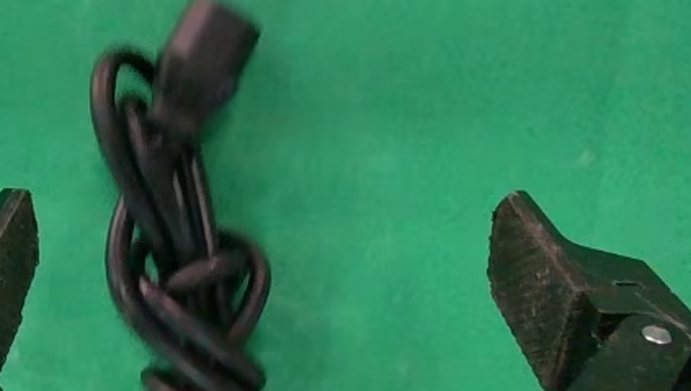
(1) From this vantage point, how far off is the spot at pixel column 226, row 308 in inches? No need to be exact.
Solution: 7
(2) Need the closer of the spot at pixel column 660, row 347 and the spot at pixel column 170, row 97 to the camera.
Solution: spot at pixel column 660, row 347
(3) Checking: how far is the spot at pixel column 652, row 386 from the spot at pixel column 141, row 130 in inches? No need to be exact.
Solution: 4
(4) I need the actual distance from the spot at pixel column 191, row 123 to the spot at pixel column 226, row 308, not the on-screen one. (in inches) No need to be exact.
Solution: 2
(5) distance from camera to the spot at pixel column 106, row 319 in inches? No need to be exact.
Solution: 8
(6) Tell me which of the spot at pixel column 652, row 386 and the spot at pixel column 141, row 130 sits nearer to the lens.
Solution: spot at pixel column 652, row 386
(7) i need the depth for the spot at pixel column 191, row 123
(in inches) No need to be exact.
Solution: 7
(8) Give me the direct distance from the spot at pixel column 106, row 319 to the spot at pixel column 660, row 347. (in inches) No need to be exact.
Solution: 6
